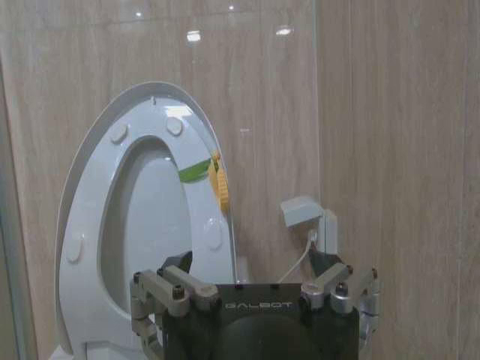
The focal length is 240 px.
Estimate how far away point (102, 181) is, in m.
0.543
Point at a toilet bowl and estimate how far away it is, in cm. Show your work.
Location: (144, 202)
Edges: (58, 219), (231, 224)
Size in pixels = sqrt((231 - 58)**2 + (224 - 219)**2) = 173 px
True size ~ 37.8 cm
Distance = focal length * true size / size in pixels = 240 * 37.8 / 173 = 52.4 cm
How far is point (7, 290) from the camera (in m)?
0.826
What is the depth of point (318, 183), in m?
0.847
